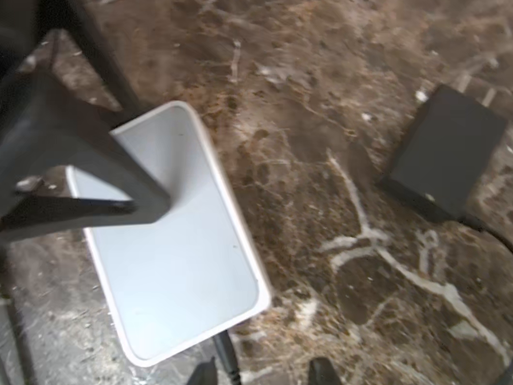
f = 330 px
If the image were rotated by two quarter turns, would the black power adapter near (x=446, y=154) sit on the right or left?
a. left
b. right
a.
Which direction, right or left, must x grow across the image so that the black power adapter near (x=446, y=154) gets a smaller x than the switch near (x=181, y=245)?
a. left
b. right
a.
